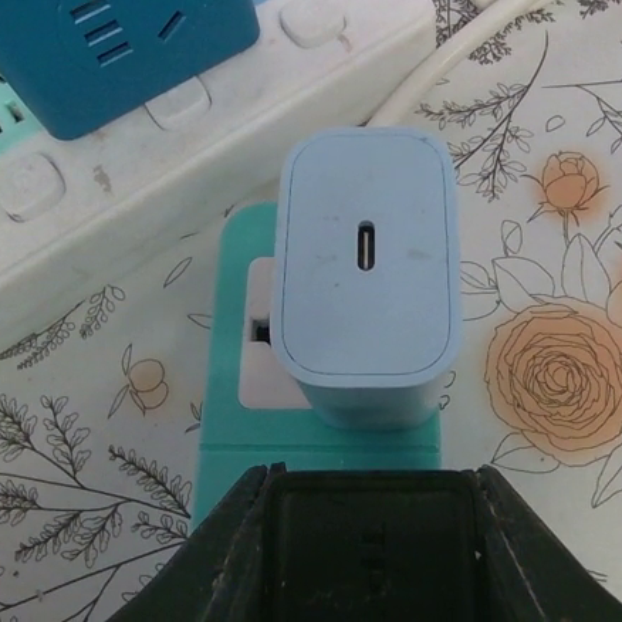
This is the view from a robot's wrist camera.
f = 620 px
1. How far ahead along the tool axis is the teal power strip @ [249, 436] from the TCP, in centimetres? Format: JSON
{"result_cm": 2.7}
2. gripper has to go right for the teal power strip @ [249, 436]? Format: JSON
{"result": false}
